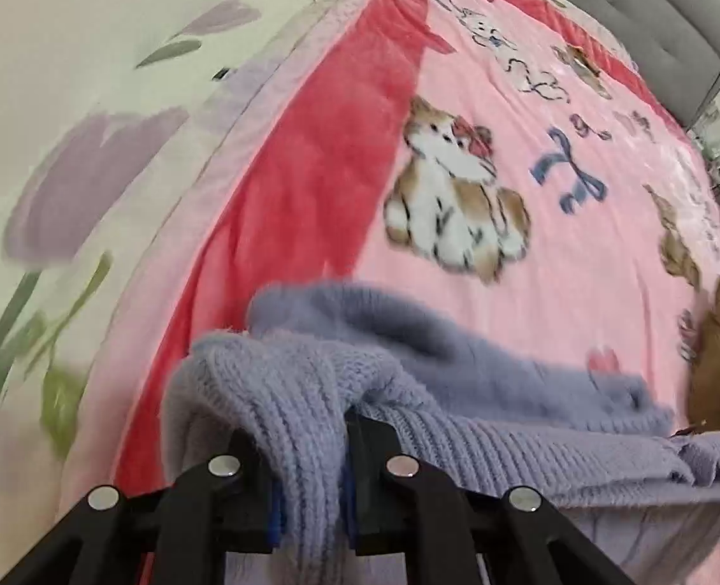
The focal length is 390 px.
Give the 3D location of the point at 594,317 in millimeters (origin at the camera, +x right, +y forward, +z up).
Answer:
(292, 425, -28)

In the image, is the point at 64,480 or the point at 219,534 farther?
the point at 64,480

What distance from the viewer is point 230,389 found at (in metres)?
0.092

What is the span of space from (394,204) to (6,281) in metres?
0.412

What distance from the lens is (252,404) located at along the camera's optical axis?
0.089 metres

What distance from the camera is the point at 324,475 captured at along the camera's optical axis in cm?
8.1

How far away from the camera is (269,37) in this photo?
1.700 ft

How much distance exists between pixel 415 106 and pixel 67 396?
1.604 feet

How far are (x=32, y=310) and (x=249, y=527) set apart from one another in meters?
0.356

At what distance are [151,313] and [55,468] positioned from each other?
15.0 centimetres

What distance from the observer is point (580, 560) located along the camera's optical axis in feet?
0.167

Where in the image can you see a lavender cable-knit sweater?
(483, 380)

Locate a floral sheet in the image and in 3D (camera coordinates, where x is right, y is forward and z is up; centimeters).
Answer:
(82,201), at (-29.1, 33.4, 9.9)

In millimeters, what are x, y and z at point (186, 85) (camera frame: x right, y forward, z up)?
(-225, 436, 281)

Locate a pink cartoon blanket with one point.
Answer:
[515, 137]

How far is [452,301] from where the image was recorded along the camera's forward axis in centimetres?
36.2

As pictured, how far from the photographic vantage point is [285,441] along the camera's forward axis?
83 mm

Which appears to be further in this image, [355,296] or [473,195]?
[473,195]

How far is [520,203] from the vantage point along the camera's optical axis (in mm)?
447
